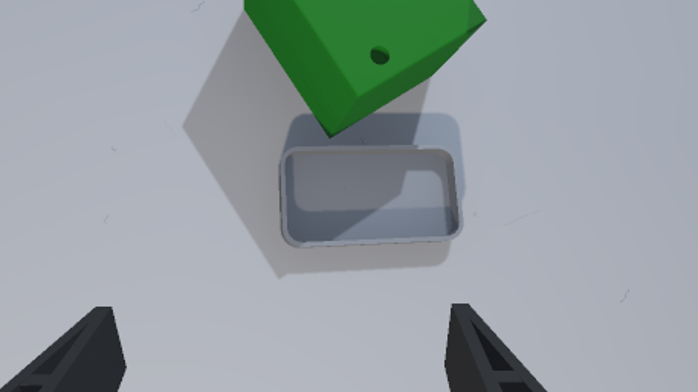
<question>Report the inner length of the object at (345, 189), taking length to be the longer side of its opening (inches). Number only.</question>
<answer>2.9</answer>
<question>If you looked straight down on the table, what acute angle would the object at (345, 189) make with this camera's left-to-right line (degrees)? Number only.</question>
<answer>3</answer>
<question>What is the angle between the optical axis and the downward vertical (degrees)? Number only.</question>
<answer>15</answer>
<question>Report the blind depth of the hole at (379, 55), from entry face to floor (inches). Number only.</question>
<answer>0.2</answer>
